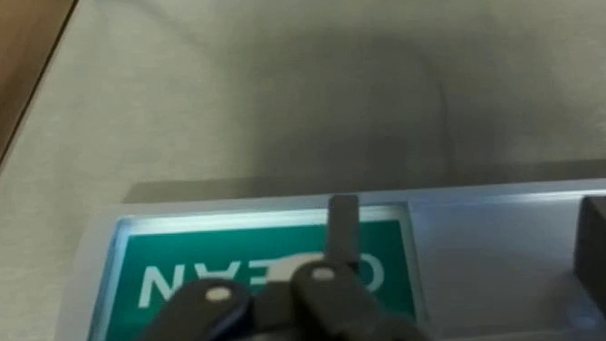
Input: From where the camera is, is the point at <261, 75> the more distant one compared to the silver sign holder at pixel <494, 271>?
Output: Yes.
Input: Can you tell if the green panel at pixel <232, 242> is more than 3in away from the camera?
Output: Yes.
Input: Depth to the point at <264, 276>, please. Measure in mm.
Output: 176mm.
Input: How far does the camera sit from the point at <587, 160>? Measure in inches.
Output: 8.2in.
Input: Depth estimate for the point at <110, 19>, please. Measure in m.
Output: 0.288m.
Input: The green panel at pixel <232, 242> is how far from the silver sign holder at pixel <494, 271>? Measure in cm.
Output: 7.1cm.
